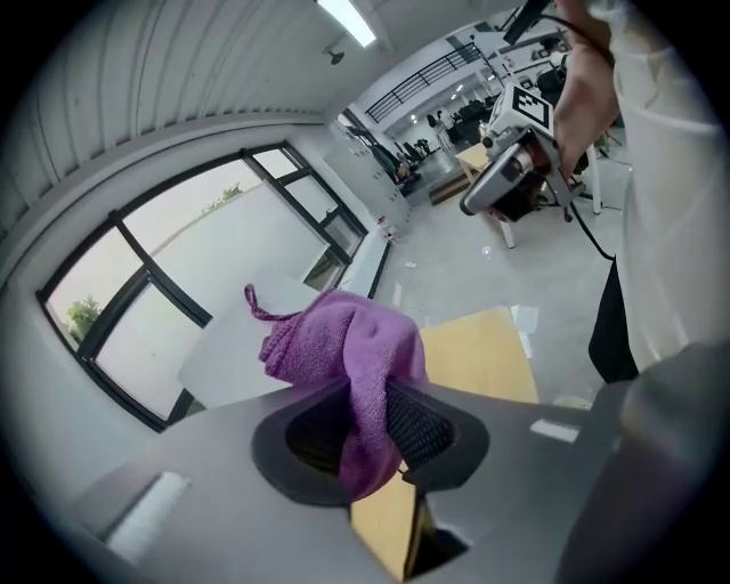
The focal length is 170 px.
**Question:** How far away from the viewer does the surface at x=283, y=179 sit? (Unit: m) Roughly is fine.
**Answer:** 2.0

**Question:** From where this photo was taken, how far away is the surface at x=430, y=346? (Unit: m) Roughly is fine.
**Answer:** 0.4

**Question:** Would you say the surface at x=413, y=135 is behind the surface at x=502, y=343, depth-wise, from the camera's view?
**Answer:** yep

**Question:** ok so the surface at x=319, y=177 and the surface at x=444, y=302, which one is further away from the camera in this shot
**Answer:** surface at x=319, y=177

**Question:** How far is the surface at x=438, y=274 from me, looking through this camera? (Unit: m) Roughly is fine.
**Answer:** 1.7

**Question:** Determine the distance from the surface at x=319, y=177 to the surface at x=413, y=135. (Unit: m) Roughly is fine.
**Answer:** 5.4

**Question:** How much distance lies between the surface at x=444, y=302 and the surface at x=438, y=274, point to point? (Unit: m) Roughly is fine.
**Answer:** 0.4

